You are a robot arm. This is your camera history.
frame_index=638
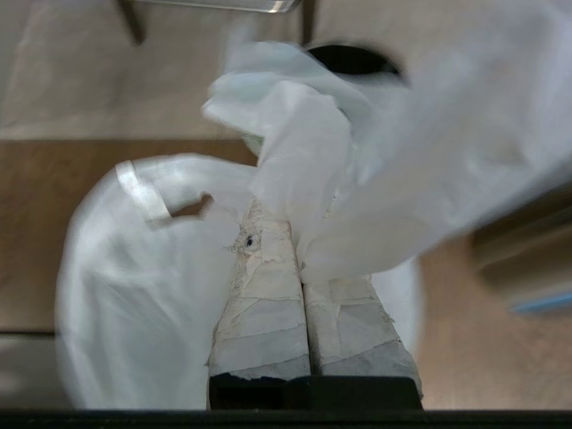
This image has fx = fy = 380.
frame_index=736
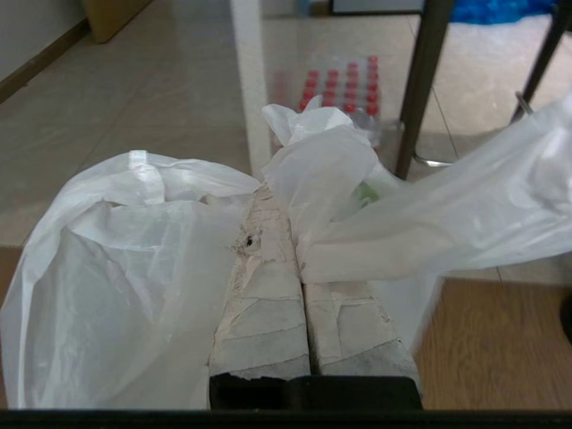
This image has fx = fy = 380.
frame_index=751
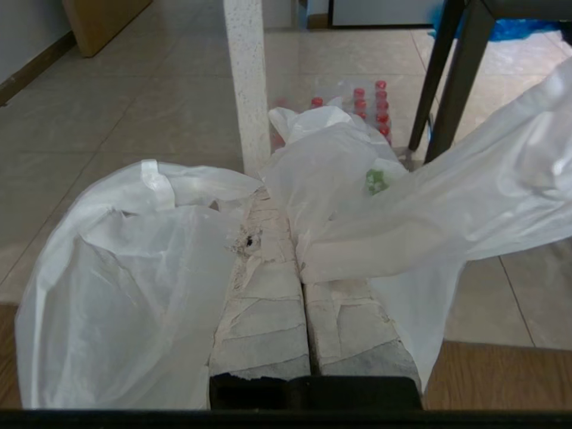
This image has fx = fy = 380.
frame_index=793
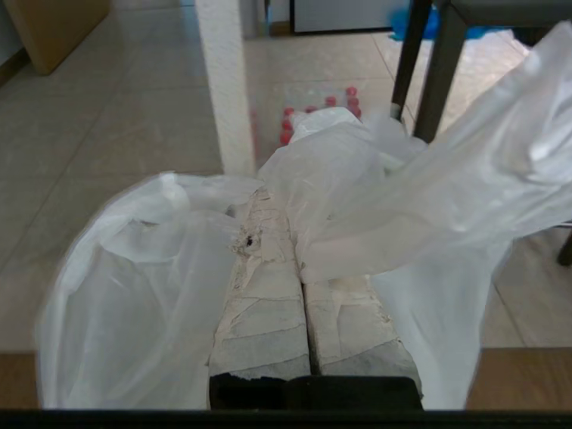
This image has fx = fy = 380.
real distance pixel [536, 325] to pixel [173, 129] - 1.228 meters
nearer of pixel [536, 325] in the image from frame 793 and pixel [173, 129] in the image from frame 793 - Pixel [536, 325] in the image from frame 793
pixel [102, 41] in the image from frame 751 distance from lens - 1.985 meters
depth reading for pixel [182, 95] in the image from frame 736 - 1.567 meters
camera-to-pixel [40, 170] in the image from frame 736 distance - 1.226 meters
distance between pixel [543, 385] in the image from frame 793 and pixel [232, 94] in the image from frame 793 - 0.771 meters
